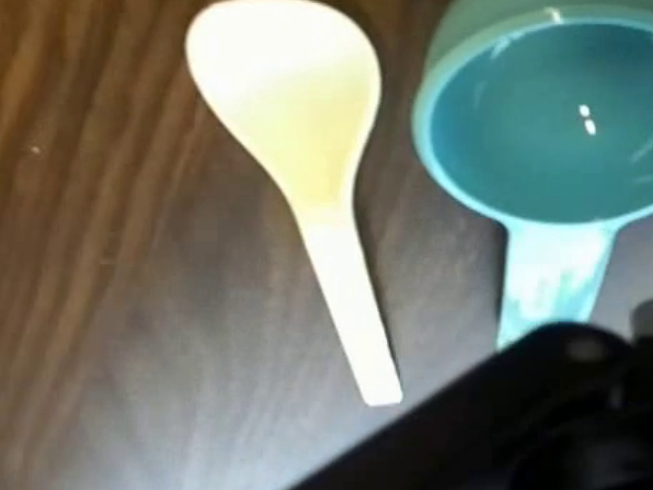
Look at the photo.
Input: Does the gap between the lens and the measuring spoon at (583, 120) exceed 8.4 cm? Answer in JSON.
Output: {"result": true}
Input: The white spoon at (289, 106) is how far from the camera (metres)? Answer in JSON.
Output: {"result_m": 0.226}
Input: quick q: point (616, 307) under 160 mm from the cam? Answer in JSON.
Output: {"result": false}
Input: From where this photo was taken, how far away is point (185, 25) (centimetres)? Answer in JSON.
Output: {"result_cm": 22.4}
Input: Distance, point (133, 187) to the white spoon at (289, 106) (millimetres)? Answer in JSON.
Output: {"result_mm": 51}
